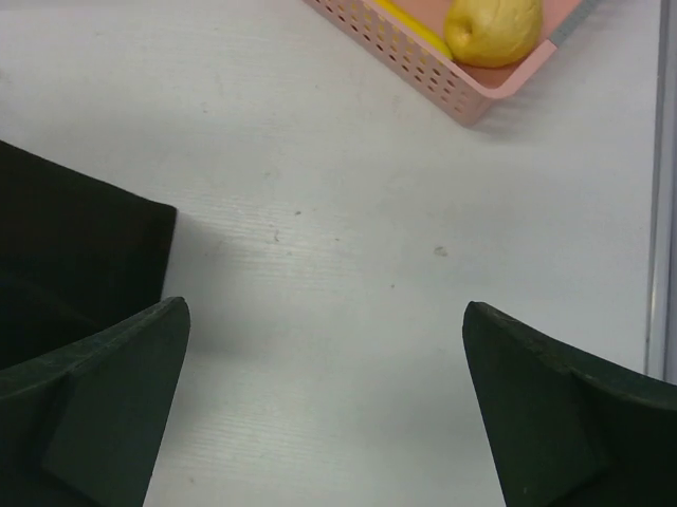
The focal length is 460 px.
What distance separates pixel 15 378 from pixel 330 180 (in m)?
0.354

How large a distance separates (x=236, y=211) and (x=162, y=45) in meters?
0.182

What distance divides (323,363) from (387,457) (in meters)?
0.096

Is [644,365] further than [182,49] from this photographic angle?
No

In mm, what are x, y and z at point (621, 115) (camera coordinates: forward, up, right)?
(418, 126, 259)

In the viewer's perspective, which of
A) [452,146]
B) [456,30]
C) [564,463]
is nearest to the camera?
[564,463]

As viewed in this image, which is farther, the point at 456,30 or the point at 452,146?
the point at 452,146

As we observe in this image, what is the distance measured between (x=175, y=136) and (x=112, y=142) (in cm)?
6.1

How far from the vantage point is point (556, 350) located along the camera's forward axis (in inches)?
3.89

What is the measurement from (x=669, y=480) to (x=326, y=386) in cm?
35.3

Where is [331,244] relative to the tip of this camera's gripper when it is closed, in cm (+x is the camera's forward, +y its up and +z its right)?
(26.4, 2.6, -0.2)

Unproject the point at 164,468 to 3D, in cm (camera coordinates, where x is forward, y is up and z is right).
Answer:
(39.6, -18.7, -15.2)

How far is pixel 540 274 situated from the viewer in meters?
0.404

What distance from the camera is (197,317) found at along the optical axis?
1.344 ft

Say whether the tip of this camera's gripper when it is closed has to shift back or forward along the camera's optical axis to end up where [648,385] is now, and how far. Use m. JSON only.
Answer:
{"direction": "back", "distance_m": 0.070}

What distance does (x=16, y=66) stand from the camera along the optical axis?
0.442 meters

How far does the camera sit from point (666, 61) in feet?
1.396

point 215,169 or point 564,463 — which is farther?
point 215,169

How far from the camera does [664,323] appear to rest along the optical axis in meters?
0.398

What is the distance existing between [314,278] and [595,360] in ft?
1.066

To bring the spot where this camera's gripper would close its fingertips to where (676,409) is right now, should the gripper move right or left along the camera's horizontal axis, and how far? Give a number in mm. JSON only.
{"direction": "right", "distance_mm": 49}

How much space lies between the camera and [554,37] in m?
0.339

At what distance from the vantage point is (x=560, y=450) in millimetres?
87

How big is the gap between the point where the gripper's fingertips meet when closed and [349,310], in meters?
0.259

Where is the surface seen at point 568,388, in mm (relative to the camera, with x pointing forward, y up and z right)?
(84, -25, 42)

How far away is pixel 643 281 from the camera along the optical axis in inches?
15.78

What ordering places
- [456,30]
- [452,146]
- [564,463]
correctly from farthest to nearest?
[452,146], [456,30], [564,463]
